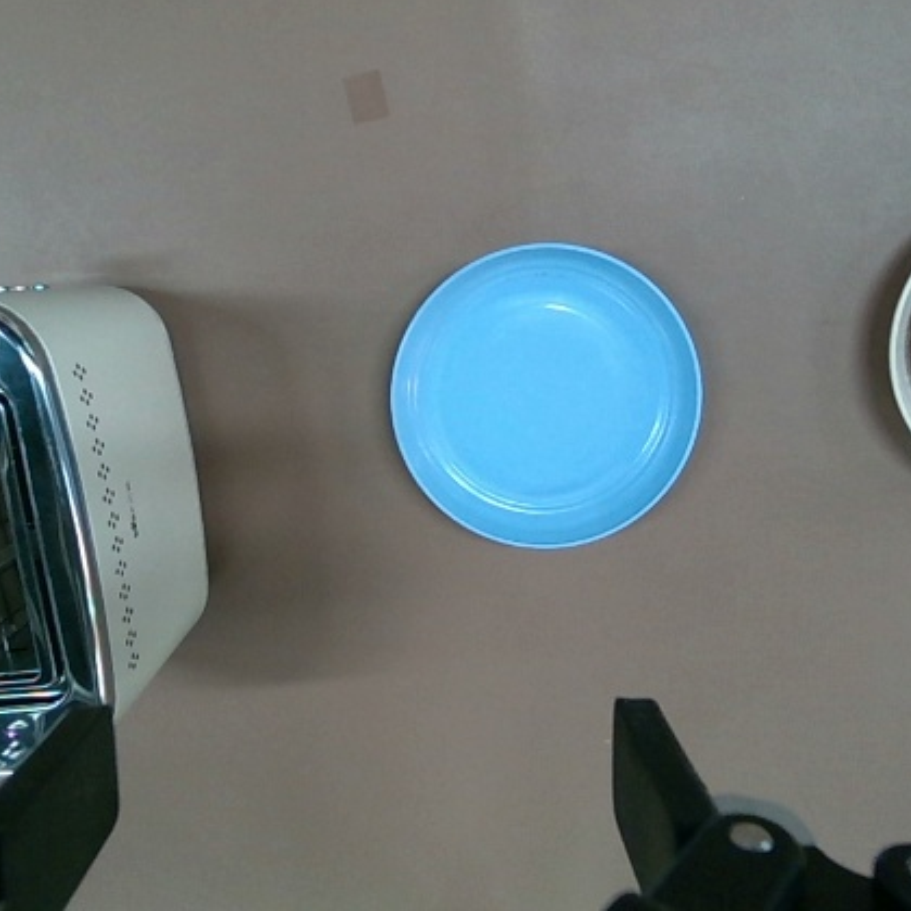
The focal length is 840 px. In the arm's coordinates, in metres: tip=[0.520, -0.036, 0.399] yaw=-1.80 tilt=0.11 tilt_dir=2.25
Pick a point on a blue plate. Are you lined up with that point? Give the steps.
Blue plate: at (549, 369)
Spot straight below the gripper: (450, 387)
Gap right in the picture ≈ 0.065 m
Gap up in the picture ≈ 0.011 m
Picture right, in the arm's axes = (cos(yaw), sin(yaw)) = (cos(-1.80), sin(-1.80)) = (-0.227, -0.974)
Picture up, in the arm's axes = (-sin(yaw), cos(yaw)) = (0.974, -0.227)
Move = gap right * picture right + gap up * picture up = 0.065 * (-0.227, -0.974) + 0.011 * (0.974, -0.227) = (-0.004, -0.066) m
Target = tip + move = (0.520, -0.036) + (-0.004, -0.066) = (0.516, -0.102) m
Length of the move = sqrt((-0.004)^2 + (-0.066)^2) = 0.066 m
Lined up (within 0.02 m)? 0.066 >= 0.02, so no
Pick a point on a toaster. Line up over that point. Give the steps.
Toaster: at (33, 395)
Spot straight below the gripper: (450, 387)
Gap right in the picture ≈ -0.190 m
Gap up in the picture ≈ 0.026 m
Picture right, in the arm's axes = (cos(yaw), sin(yaw)) = (cos(-1.80), sin(-1.80)) = (-0.227, -0.974)
Picture up, in the arm's axes = (-sin(yaw), cos(yaw)) = (0.974, -0.227)
Move = gap right * picture right + gap up * picture up = -0.190 * (-0.227, -0.974) + 0.026 * (0.974, -0.227) = (0.068, 0.179) m
Target = tip + move = (0.520, -0.036) + (0.068, 0.179) = (0.588, 0.143) m
Length of the move = sqrt(0.068^2 + 0.179^2) = 0.191 m
Lined up to begin with (within 0.02 m)? 0.191 >= 0.02, so no
